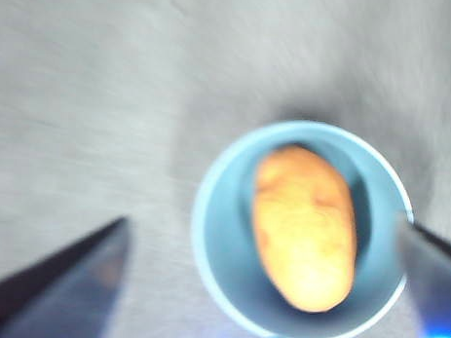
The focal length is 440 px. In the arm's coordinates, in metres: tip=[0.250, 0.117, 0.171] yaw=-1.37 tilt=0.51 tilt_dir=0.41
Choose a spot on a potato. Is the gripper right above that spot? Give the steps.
Potato: pixel (305, 228)
Where the gripper would land: (291, 214)
Offset right in the picture ≈ 0.008 m
Offset up in the picture ≈ -0.008 m
Picture right, in the arm's axes = (cos(yaw), sin(yaw)) = (cos(-1.37), sin(-1.37)) = (0.199, -0.980)
Picture up, in the arm's axes = (-sin(yaw), cos(yaw)) = (0.980, 0.199)
Move = offset right × picture right + offset up × picture up = 0.008 × (0.199, -0.980) + (-0.008) × (0.980, 0.199) = (-0.006, -0.009) m
New position = tip + move = (0.250, 0.117) + (-0.006, -0.009) = (0.244, 0.108) m
Distance to move = √((-0.006)² + (-0.009)²) = 0.011 m
Lined up (within 0.02 m)? 0.011 < 0.02, so yes
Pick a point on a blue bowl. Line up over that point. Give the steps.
Blue bowl: pixel (228, 271)
Where the gripper would land: (291, 214)
Offset right in the picture ≈ -0.039 m
Offset up in the picture ≈ -0.034 m
Picture right, in the arm's axes = (cos(yaw), sin(yaw)) = (cos(-1.37), sin(-1.37)) = (0.199, -0.980)
Picture up, in the arm's axes = (-sin(yaw), cos(yaw)) = (0.980, 0.199)
Move = offset right × picture right + offset up × picture up = -0.039 × (0.199, -0.980) + (-0.034) × (0.980, 0.199) = (-0.041, 0.031) m
New position = tip + move = (0.250, 0.117) + (-0.041, 0.031) = (0.209, 0.148) m
Distance to move = √((-0.041)² + 0.031²) = 0.051 m
Already lined up (within 0.02 m)? 0.051 ≥ 0.02, so no
